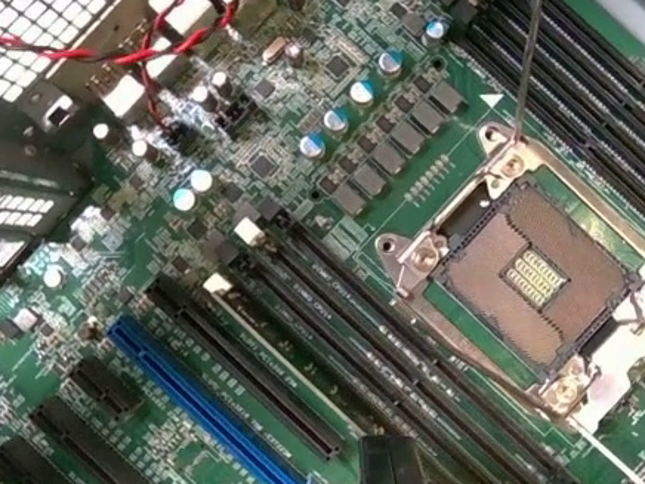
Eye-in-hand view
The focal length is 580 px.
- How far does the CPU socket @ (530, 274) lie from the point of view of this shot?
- 0.215m.
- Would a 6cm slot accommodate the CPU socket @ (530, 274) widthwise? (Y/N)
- N.
